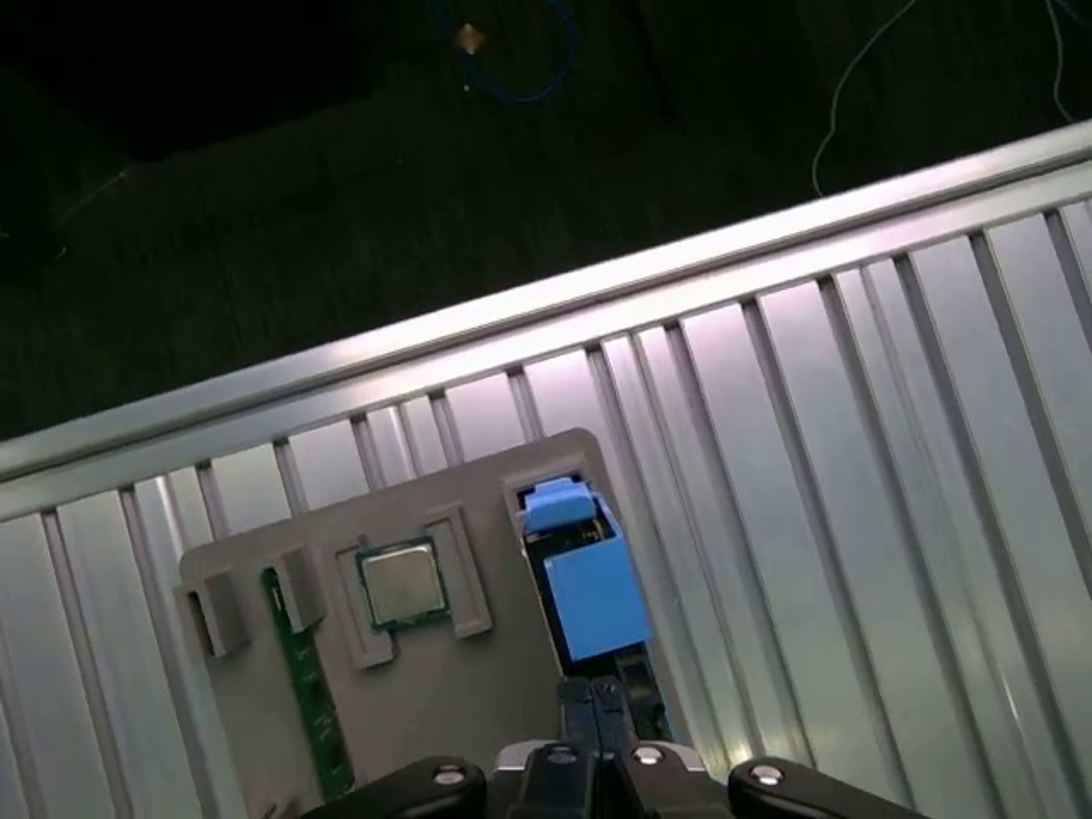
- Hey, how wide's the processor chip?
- I'd estimate 3.4 centimetres.
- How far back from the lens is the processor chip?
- Maybe 30.3 centimetres.
